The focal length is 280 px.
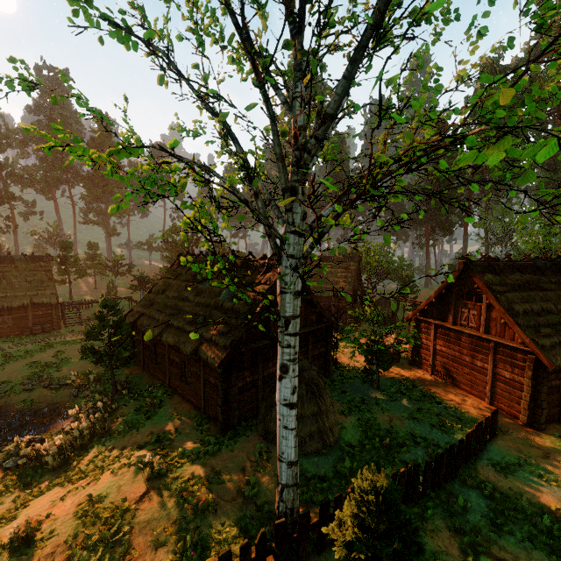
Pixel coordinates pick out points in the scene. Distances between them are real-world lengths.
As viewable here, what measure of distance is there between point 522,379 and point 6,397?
29704 millimetres

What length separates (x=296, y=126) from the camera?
551 cm

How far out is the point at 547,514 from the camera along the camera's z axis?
886 cm

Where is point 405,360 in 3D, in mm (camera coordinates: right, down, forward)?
(9644, 6192, 21656)

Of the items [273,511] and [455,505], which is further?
[455,505]

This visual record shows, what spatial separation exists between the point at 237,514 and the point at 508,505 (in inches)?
344

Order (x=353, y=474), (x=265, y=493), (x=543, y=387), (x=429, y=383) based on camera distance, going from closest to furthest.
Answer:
1. (x=265, y=493)
2. (x=353, y=474)
3. (x=543, y=387)
4. (x=429, y=383)

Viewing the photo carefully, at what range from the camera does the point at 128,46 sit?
20.4ft

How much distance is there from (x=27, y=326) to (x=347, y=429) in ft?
107

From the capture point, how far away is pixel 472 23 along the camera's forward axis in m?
5.01

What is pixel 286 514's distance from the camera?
7031mm

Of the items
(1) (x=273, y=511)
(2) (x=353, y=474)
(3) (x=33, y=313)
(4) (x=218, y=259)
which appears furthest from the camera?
(3) (x=33, y=313)

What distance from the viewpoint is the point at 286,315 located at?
679 cm

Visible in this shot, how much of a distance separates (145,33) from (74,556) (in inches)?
427

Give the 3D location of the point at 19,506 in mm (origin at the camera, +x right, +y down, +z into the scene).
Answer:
(-8832, 7645, 9500)

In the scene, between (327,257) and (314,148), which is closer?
(314,148)

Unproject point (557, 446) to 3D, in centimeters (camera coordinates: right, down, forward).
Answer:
(1192, 713, 1205)

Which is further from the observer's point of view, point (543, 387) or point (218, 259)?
point (543, 387)

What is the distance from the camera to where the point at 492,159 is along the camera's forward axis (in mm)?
2814

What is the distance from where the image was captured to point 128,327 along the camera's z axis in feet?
58.7

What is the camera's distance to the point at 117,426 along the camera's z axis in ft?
46.5

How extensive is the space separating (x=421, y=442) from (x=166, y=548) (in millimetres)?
10395

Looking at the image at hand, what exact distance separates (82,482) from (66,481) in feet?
3.15
